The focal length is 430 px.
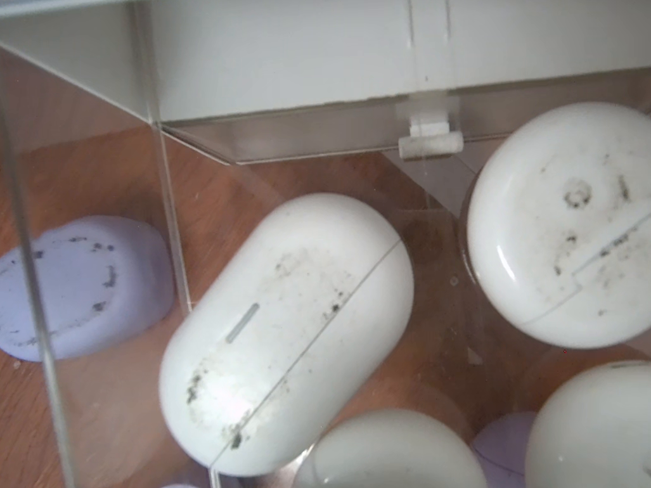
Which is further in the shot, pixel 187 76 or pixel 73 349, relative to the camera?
pixel 73 349

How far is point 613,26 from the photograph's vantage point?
100 mm

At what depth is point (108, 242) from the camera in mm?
157

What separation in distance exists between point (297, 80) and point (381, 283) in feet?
0.19

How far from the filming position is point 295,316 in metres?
0.09

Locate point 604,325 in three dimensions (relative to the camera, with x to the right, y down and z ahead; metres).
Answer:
(0.057, 0.015, 0.077)

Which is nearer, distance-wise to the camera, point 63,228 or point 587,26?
point 587,26

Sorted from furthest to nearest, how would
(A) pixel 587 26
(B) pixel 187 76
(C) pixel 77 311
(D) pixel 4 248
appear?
1. (D) pixel 4 248
2. (C) pixel 77 311
3. (B) pixel 187 76
4. (A) pixel 587 26

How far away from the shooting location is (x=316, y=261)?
90mm

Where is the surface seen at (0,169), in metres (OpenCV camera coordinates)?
(-0.120, -0.024, 0.191)

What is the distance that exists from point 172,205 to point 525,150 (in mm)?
135

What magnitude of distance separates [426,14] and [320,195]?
0.05 metres

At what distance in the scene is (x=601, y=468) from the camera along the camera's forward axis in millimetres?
77

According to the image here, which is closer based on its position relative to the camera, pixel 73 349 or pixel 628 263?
pixel 628 263

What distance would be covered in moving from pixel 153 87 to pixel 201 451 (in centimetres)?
8.6

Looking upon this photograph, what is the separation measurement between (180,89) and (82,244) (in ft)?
0.21

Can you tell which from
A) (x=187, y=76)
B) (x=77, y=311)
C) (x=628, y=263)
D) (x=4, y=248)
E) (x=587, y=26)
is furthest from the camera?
(x=4, y=248)

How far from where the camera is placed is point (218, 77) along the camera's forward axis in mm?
123

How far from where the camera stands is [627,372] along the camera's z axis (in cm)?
8.4

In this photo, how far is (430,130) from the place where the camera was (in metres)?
0.13

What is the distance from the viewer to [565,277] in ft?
0.26

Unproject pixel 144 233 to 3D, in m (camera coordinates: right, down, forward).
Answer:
(-0.063, -0.002, 0.170)

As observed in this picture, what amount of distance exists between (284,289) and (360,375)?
23 mm
